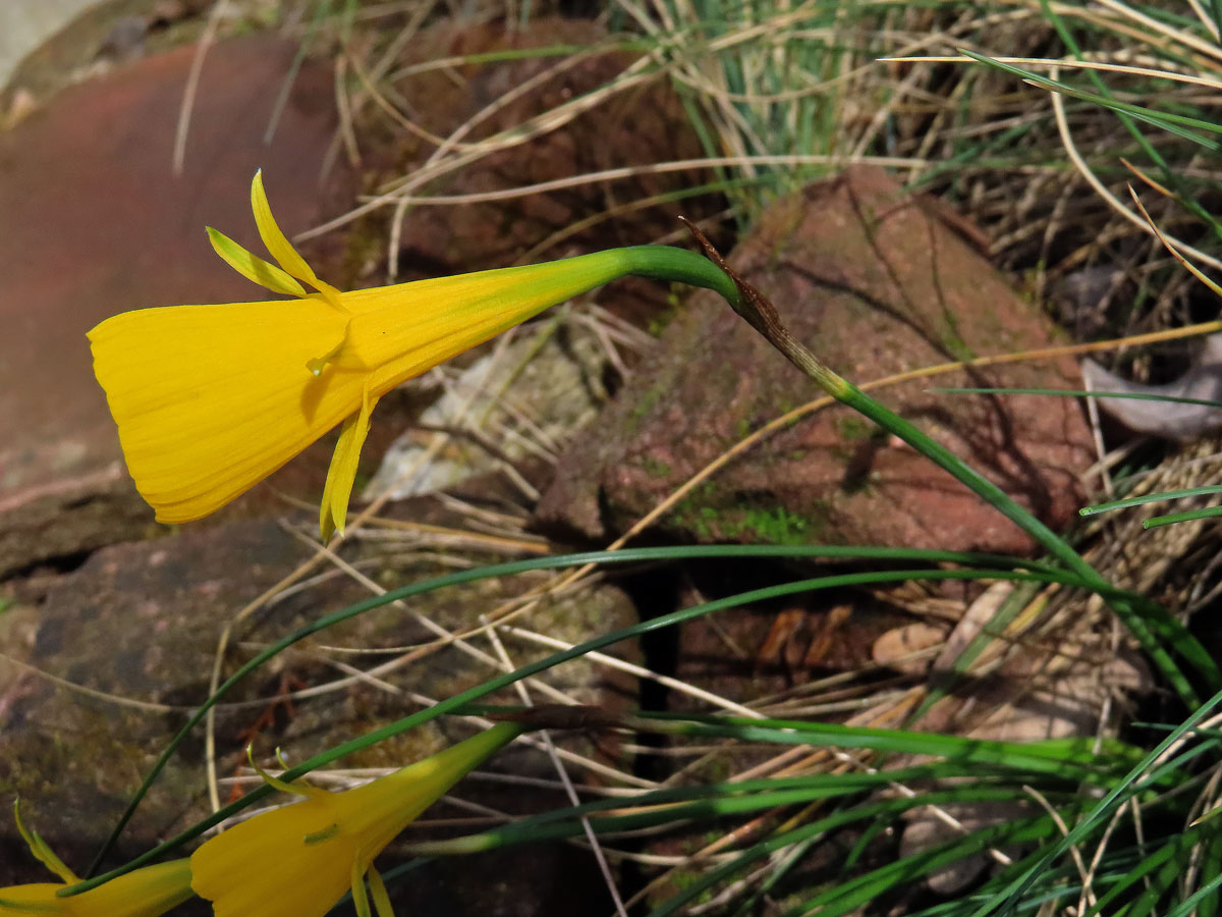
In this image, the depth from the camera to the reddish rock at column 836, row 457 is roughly 4.9 inches.
